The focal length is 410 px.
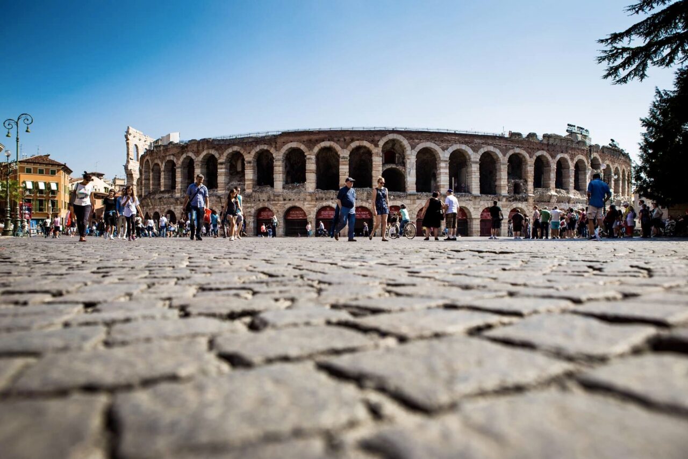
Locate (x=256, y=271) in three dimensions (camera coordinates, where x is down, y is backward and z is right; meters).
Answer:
(0.41, -3.97, -0.86)

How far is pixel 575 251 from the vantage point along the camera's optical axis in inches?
283

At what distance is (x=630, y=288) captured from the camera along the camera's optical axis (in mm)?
2576

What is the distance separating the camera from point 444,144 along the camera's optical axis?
106 ft

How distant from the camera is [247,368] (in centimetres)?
123

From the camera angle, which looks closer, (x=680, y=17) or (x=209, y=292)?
(x=209, y=292)

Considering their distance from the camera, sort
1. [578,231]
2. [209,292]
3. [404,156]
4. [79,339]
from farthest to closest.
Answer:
[404,156] → [578,231] → [209,292] → [79,339]

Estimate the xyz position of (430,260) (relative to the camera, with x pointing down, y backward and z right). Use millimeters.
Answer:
(406, -5355, 1134)

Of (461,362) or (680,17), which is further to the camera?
(680,17)

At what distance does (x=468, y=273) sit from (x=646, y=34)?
56.8ft

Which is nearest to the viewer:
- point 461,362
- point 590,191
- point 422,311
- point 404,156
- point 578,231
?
point 461,362

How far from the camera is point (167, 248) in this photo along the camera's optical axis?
8.86 m

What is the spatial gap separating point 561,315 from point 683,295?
1.02m

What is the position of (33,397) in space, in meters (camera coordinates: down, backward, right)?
(0.43, -1.04, -0.79)

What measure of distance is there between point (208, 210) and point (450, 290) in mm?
27121

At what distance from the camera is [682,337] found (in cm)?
137

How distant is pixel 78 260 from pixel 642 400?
6.47m

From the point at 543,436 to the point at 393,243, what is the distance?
36.0ft

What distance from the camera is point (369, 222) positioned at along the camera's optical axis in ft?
107

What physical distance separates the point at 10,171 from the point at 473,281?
3266 cm

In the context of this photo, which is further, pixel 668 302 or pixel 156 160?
pixel 156 160

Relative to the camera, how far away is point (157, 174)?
38844 millimetres

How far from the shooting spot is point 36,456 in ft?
2.58
